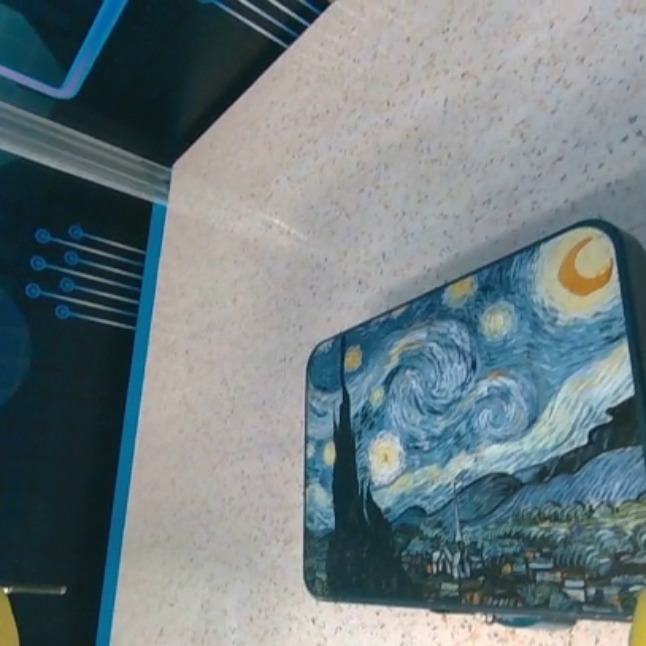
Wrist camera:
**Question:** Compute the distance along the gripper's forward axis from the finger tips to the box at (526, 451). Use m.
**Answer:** 0.113 m.

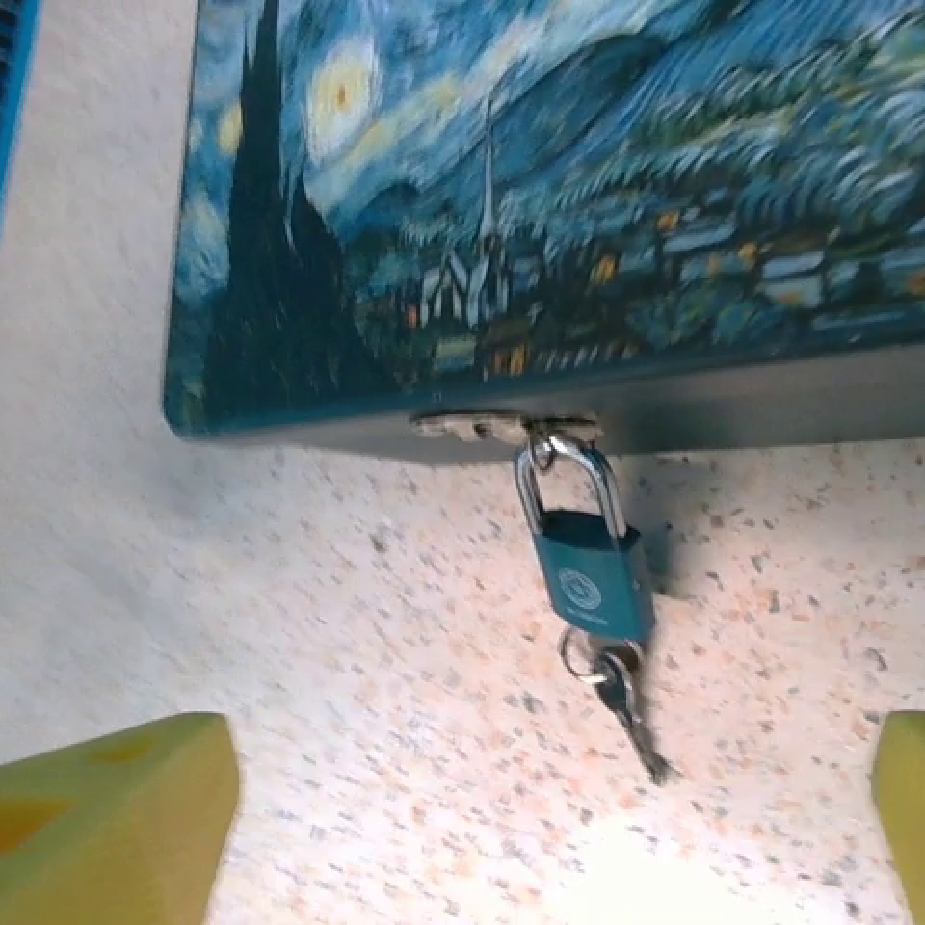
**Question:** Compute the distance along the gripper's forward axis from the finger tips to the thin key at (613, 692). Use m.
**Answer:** 0.062 m.

